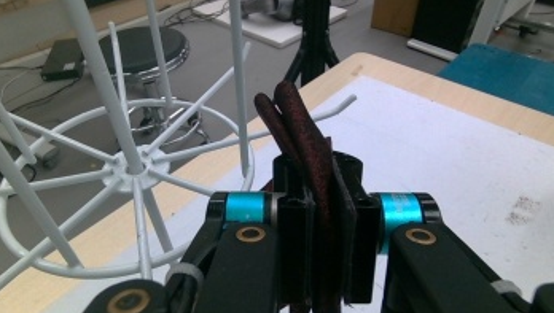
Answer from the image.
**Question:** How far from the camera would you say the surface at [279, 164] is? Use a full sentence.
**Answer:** From where the picture was taken, the surface at [279, 164] is about 102 millimeters away.

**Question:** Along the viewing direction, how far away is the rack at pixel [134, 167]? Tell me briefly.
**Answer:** The rack at pixel [134, 167] sits 141 millimeters from the camera.

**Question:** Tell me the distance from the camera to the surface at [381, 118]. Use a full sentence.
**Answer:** From the viewpoint of this photo, the surface at [381, 118] is 504 millimeters away.

